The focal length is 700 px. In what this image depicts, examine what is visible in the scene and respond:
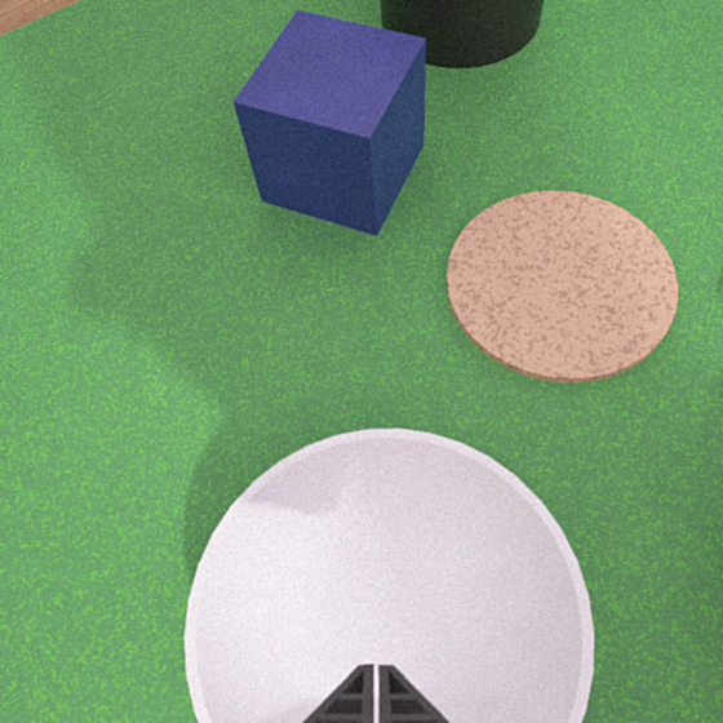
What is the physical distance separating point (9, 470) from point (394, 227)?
7.03 inches

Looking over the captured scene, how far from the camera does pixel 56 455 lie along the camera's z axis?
261mm

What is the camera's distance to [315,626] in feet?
0.732

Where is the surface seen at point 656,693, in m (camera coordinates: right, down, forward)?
(0.089, 0.100, 0.212)

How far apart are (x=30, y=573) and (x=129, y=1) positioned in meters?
0.307

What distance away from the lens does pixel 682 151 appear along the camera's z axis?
12.20 inches

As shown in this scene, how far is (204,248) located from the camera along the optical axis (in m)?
0.302

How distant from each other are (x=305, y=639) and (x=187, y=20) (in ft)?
1.047

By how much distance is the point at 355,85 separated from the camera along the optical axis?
0.263 meters

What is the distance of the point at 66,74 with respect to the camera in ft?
1.185

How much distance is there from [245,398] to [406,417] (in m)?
0.061

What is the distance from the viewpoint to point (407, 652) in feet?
0.715

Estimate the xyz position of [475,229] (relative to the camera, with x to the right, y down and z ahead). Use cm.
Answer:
(4.7, -5.5, 29.2)

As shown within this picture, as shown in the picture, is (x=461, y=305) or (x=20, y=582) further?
(x=461, y=305)

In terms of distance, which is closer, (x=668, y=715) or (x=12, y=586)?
(x=668, y=715)

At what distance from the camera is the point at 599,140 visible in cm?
31.6

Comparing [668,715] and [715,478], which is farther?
[715,478]
